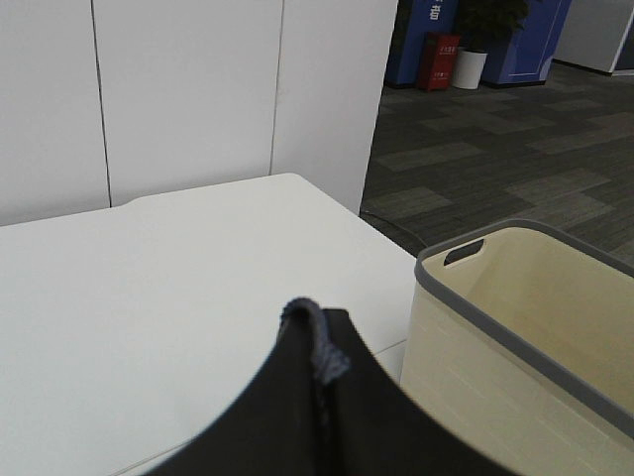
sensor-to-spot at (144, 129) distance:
101.8 cm
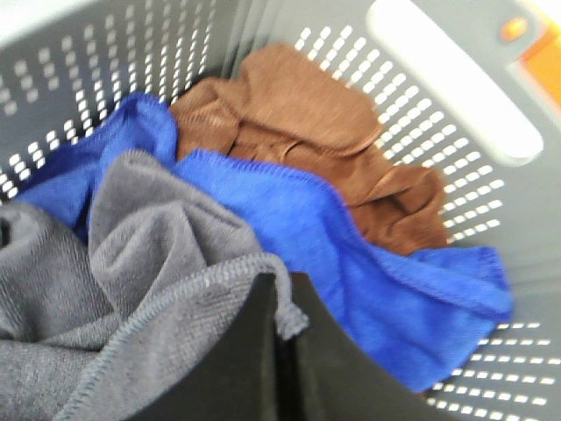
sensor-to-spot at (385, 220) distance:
29.0 cm
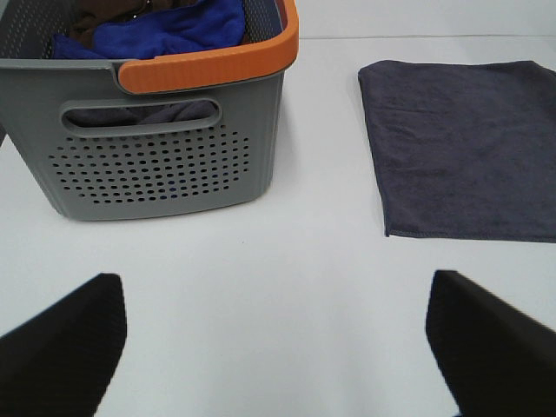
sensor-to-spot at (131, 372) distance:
34.7 cm
